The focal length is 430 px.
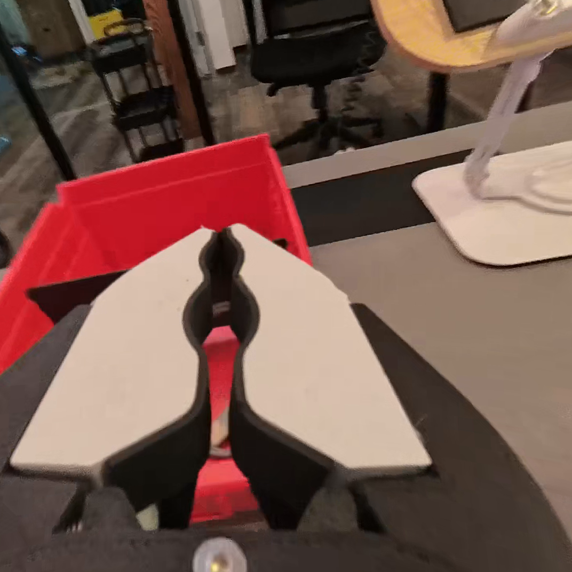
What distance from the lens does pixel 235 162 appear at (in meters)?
0.403

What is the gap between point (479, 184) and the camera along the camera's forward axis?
1.387ft

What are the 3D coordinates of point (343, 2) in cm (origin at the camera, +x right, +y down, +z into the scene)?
(21.8, -119.7, 180.5)

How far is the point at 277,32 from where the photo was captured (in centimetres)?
191.1

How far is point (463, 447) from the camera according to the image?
0.235 ft

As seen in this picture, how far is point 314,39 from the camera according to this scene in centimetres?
173.9

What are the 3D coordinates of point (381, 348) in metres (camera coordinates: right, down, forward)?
(0.017, 0.012, 0.087)

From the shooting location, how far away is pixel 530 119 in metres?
0.545

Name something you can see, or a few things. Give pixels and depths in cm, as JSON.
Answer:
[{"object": "red bin", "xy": [171, 199], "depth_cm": 41.3}]

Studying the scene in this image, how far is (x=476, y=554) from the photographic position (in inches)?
2.34

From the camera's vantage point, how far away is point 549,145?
0.487 meters
